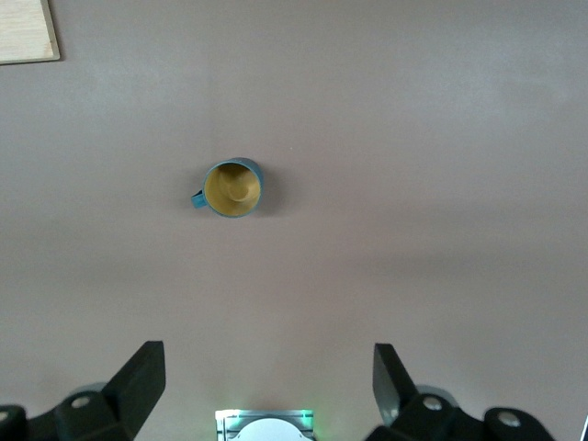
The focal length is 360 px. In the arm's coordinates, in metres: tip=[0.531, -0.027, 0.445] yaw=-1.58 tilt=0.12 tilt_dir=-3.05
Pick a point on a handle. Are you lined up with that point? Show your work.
Handle: at (198, 201)
Where the gripper would land: (283, 195)
Error right in the image ≈ -0.122 m
Error up in the image ≈ 0.006 m
Image right, in the arm's axes = (cos(yaw), sin(yaw)) = (cos(-1.58), sin(-1.58)) = (-0.009, -1.000)
Image up, in the arm's axes = (-sin(yaw), cos(yaw)) = (1.000, -0.009)
Move = error right × image right + error up × image up = -0.122 × (-0.009, -1.000) + 0.006 × (1.000, -0.009) = (0.007, 0.122) m
New position = tip + move = (0.531, -0.027) + (0.007, 0.122) = (0.538, 0.095) m
Length of the move = √(0.007² + 0.122²) = 0.122 m
Lined up (within 0.02 m)? 0.122 ≥ 0.02, so no
